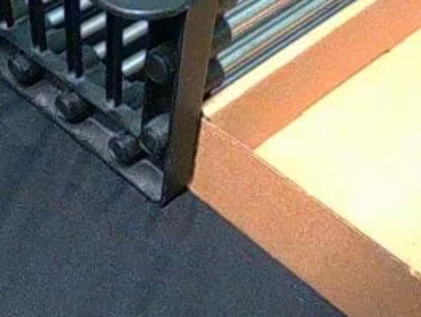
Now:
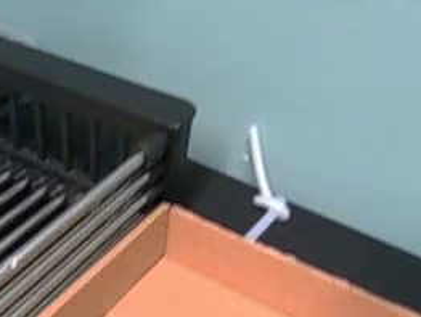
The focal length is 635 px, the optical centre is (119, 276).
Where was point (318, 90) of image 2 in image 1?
out of view
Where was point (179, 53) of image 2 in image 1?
out of view
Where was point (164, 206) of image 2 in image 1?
out of view
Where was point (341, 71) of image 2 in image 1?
out of view
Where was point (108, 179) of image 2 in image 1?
out of view
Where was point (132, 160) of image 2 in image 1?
out of view
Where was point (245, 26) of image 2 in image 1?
out of view
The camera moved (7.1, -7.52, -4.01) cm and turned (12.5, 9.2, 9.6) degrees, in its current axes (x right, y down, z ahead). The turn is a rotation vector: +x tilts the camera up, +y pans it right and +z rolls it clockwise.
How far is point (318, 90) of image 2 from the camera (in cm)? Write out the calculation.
In image 1: out of view, so can't triangulate
Depth by eye ~ 40.3 cm
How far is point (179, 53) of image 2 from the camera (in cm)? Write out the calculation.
In image 1: out of view, so can't triangulate
Depth by eye ~ 45.4 cm
